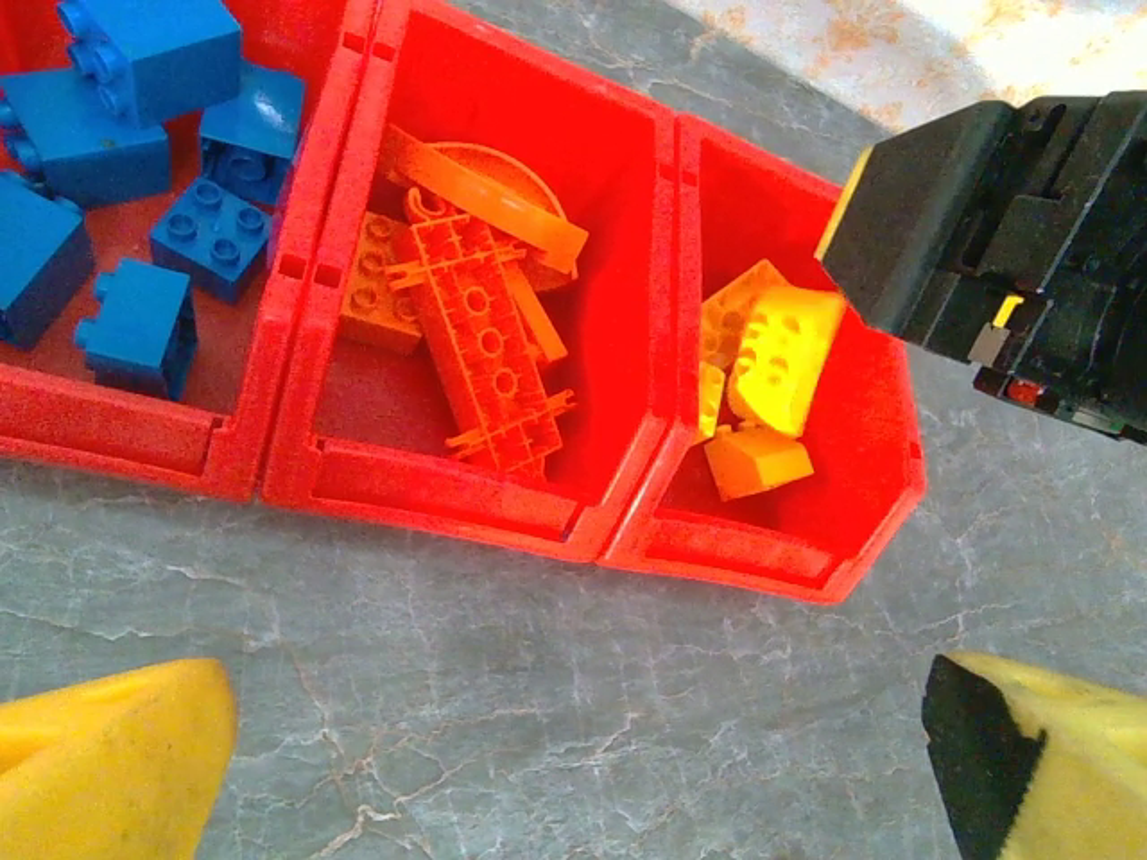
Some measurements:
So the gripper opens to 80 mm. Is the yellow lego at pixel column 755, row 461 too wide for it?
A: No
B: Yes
A: No

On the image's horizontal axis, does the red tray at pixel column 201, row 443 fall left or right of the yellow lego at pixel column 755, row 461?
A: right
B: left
B: left

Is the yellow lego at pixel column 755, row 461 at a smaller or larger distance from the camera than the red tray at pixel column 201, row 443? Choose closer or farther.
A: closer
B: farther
B: farther

